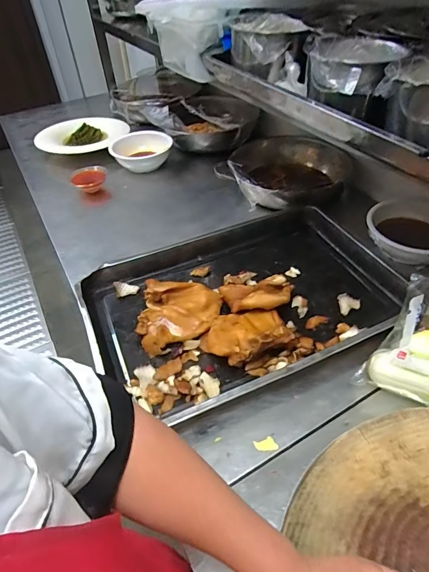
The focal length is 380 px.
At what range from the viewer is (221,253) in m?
0.883

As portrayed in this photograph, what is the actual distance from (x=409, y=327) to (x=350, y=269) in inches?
10.02

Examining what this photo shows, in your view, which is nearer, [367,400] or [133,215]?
[367,400]

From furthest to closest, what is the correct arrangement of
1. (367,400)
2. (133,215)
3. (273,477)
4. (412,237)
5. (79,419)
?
(133,215) → (412,237) → (367,400) → (273,477) → (79,419)

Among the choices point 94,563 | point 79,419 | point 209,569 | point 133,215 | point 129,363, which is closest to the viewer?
point 94,563

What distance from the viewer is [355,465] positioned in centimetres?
45.7

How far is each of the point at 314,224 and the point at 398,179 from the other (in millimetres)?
228

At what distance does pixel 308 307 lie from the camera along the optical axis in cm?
74.7

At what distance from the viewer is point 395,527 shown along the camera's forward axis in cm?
41.3

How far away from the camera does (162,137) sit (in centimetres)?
124.3

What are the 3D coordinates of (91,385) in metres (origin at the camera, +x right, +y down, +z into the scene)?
(-0.099, 0.081, 0.303)

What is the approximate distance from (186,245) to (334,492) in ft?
1.909

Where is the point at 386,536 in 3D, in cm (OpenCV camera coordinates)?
(18.7, 27.2, 40.7)

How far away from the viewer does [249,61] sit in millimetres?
712

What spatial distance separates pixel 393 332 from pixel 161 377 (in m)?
0.408

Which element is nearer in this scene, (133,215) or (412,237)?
(412,237)

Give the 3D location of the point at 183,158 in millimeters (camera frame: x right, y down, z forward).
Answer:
(-110, -447, 1313)

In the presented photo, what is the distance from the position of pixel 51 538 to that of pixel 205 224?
858 millimetres

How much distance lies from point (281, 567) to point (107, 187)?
1082mm

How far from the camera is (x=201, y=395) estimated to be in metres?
0.608

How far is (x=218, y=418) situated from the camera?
599mm

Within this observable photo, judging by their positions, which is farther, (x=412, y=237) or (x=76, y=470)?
(x=412, y=237)

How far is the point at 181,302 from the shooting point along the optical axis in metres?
0.735
